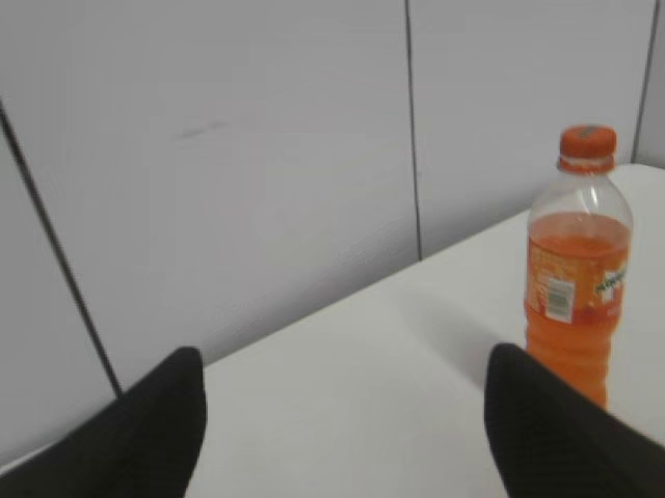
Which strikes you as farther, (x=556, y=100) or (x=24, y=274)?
(x=556, y=100)

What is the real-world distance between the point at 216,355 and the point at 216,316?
0.170ft

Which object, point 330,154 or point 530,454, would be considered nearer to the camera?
point 530,454

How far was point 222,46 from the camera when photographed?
0.473m

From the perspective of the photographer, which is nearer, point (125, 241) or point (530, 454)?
point (530, 454)

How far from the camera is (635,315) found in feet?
1.691

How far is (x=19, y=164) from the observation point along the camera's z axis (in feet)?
1.377

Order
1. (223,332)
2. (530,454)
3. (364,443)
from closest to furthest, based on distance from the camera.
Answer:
(530,454), (364,443), (223,332)

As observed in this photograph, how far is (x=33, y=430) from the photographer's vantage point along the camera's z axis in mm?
509

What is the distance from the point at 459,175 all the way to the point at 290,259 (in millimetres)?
269

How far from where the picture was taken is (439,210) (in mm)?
709

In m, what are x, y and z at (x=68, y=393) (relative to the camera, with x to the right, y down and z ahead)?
(-0.268, 0.159, 0.514)

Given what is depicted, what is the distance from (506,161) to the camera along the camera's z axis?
72.3 cm

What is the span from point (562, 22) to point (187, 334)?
2.023 ft

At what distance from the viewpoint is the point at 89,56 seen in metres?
0.421

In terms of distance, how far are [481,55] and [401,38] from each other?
125 mm

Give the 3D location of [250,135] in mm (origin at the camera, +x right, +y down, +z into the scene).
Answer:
(-86, -101, 517)

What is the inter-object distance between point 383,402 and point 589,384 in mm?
170

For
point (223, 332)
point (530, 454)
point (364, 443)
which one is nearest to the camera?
point (530, 454)

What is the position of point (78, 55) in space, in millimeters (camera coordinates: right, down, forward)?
(-208, -145, 417)

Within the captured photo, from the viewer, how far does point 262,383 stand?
0.498 meters

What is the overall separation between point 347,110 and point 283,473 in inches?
14.54

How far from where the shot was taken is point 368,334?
0.545 m
